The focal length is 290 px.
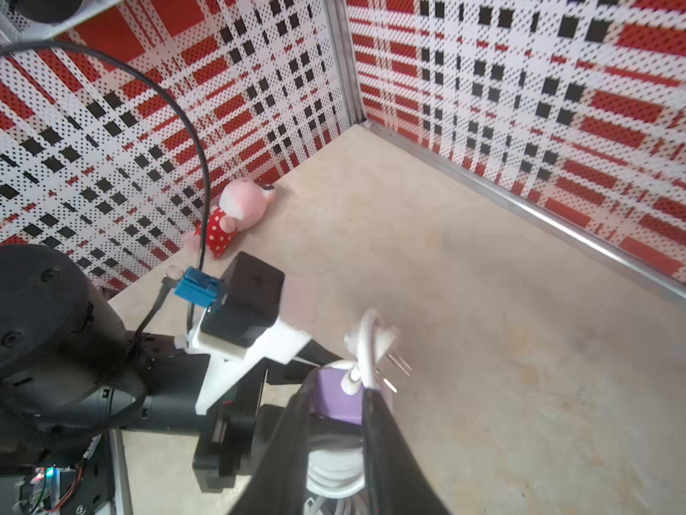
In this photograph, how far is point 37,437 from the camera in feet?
0.528

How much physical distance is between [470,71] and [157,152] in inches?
23.55

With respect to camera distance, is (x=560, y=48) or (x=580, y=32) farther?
(x=560, y=48)

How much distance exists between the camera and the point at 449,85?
52.5cm

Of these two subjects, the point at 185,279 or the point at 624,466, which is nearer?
the point at 185,279

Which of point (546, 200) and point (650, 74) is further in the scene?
point (546, 200)

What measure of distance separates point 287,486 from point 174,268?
653mm

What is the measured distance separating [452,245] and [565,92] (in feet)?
0.791

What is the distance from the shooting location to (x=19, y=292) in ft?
0.398

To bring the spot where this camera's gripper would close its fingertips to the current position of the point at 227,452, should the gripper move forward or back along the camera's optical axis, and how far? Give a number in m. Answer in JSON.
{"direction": "forward", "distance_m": 0.068}

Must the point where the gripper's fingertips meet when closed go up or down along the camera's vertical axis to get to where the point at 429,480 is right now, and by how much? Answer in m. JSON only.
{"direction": "down", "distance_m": 0.188}

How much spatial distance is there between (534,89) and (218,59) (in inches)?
21.42

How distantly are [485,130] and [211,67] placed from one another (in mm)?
526

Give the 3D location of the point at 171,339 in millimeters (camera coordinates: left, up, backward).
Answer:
(118, -53, -195)

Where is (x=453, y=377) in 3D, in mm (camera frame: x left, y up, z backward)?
(-145, -147, -389)

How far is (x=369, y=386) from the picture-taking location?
0.183 metres

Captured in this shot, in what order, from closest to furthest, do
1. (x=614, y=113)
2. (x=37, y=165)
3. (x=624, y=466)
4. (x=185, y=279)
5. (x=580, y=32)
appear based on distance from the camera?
1. (x=185, y=279)
2. (x=624, y=466)
3. (x=580, y=32)
4. (x=614, y=113)
5. (x=37, y=165)

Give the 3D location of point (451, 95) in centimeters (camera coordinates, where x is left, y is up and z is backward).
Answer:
(-20.0, 27.9, -53.8)

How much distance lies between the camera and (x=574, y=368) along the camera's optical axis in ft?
1.201

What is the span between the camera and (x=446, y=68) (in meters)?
0.507

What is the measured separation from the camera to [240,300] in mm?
119

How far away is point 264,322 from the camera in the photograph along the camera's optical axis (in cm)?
12.5

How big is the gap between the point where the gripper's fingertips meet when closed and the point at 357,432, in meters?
0.122

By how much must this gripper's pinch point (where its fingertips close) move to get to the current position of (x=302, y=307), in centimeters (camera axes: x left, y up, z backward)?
(1.7, 2.7, -4.3)

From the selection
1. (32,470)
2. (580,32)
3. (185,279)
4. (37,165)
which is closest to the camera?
(185,279)

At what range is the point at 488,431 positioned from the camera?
350mm

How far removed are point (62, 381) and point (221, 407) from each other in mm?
77
